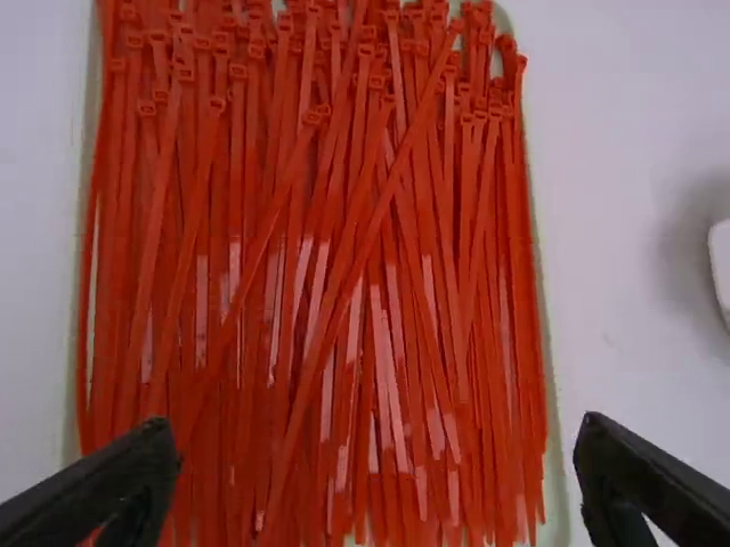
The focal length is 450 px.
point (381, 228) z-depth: 25 centimeters
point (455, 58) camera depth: 29 centimeters
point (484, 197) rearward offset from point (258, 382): 4 centimeters
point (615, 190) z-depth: 31 centimeters
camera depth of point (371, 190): 26 centimeters
